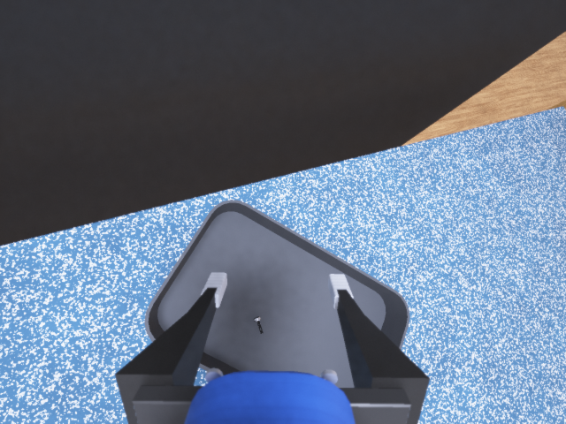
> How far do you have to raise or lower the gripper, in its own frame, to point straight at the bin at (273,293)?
Down by 13.7 centimetres.
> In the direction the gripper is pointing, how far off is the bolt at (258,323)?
Around 14.0 centimetres.
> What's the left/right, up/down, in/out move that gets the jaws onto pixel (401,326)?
Right by 16.4 centimetres, down by 17.5 centimetres and forward by 15.1 centimetres.
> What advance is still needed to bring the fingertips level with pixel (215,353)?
Around 11.5 centimetres.
